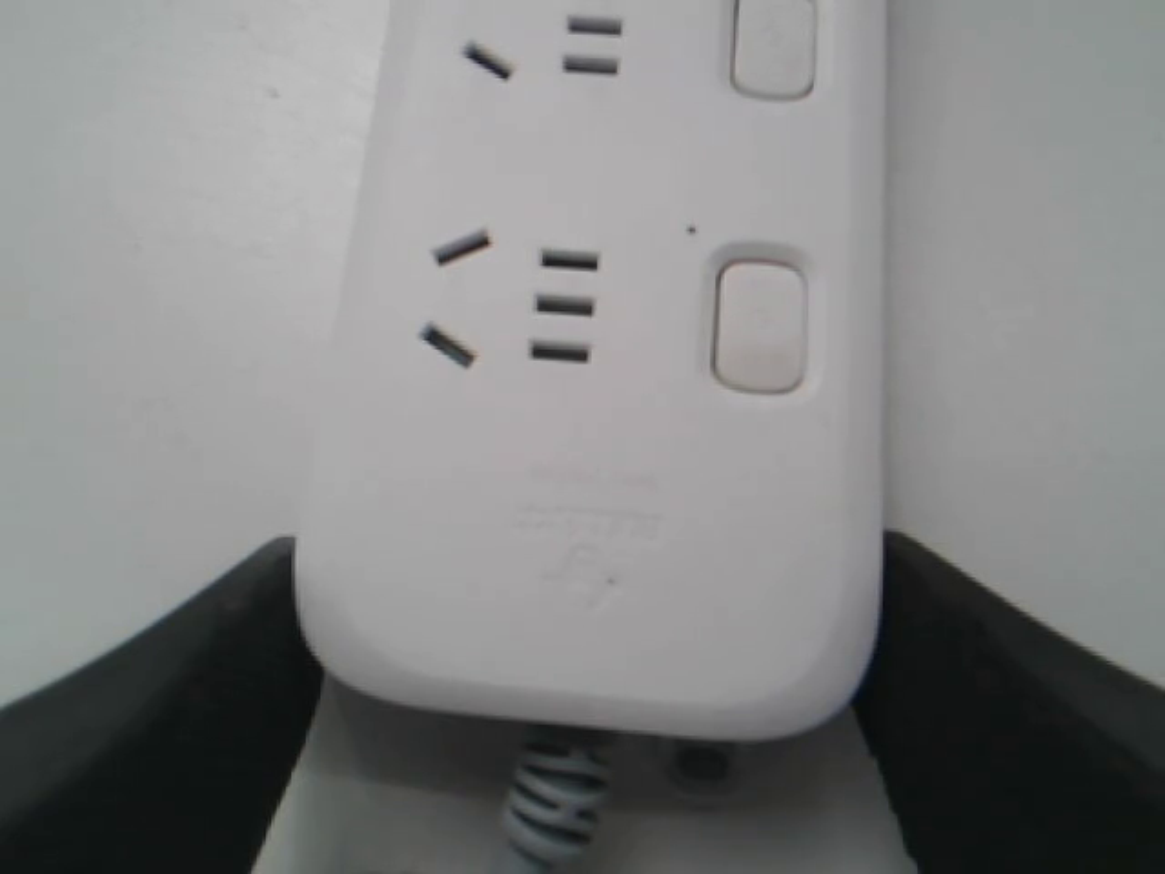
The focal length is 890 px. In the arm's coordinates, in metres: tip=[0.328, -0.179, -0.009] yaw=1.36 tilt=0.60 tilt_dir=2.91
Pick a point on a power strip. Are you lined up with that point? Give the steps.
Power strip: at (596, 487)
Where the gripper would land, going straight down: (591, 635)
Offset right in the image ≈ 0.000 m
Offset up in the image ≈ 0.017 m
Image right, in the arm's axes = (cos(yaw), sin(yaw)) = (cos(1.36), sin(1.36)) = (0.209, 0.978)
Image up, in the arm's axes = (-sin(yaw), cos(yaw)) = (-0.978, 0.209)
Move = offset right * image right + offset up * image up = 0.000 * (0.209, 0.978) + 0.017 * (-0.978, 0.209) = (-0.017, 0.004) m
Goal = tip + move = (0.328, -0.179) + (-0.017, 0.004) = (0.311, -0.175) m
Length of the move = sqrt((-0.017)^2 + 0.004^2) = 0.017 m
Lined up (within 0.02 m)? 0.017 < 0.02, so yes
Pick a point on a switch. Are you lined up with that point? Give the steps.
Switch: at (758, 355)
Where the gripper would land, going straight down: (591, 635)
Offset right in the image ≈ 0.020 m
Offset up in the image ≈ 0.034 m
Image right, in the arm's axes = (cos(yaw), sin(yaw)) = (cos(1.36), sin(1.36)) = (0.209, 0.978)
Image up, in the arm's axes = (-sin(yaw), cos(yaw)) = (-0.978, 0.209)
Move = offset right * image right + offset up * image up = 0.020 * (0.209, 0.978) + 0.034 * (-0.978, 0.209) = (-0.029, 0.027) m
Goal = tip + move = (0.328, -0.179) + (-0.029, 0.027) = (0.299, -0.152) m
Length of the move = sqrt((-0.029)^2 + 0.027^2) = 0.040 m
Lined up (within 0.02 m)? 0.040 >= 0.02, so no
